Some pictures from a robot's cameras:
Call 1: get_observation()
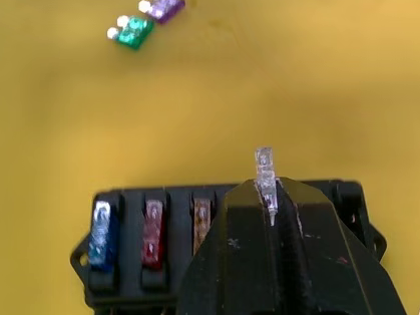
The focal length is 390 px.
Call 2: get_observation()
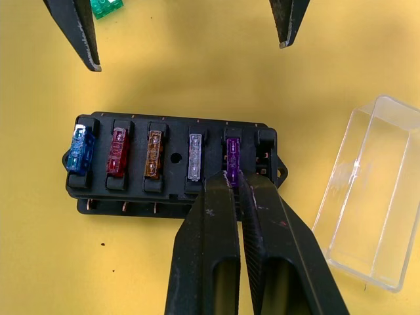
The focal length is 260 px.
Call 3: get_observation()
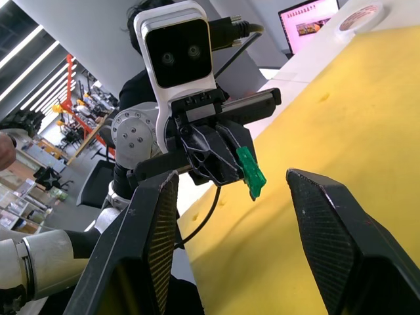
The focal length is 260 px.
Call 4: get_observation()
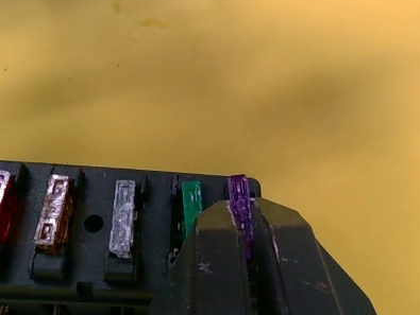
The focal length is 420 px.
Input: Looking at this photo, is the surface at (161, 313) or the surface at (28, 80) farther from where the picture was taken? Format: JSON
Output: {"result": "surface at (28, 80)"}
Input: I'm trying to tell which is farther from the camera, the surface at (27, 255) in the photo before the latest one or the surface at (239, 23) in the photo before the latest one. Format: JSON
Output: {"result": "surface at (27, 255) in the photo before the latest one"}
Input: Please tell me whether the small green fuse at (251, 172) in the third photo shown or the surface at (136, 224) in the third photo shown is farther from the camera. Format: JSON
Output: {"result": "small green fuse at (251, 172) in the third photo shown"}
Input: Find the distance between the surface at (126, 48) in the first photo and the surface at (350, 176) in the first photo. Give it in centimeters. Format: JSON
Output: {"result_cm": 11.2}
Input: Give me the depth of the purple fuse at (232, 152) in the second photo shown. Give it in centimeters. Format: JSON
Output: {"result_cm": 10.9}
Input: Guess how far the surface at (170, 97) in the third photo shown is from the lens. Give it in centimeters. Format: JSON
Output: {"result_cm": 18.0}
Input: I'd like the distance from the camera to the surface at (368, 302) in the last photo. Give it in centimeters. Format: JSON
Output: {"result_cm": 6.5}
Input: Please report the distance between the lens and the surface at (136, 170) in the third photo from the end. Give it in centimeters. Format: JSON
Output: {"result_cm": 10.7}
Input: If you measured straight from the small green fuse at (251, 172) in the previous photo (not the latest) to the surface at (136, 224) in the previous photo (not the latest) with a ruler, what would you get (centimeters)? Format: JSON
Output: {"result_cm": 5.7}
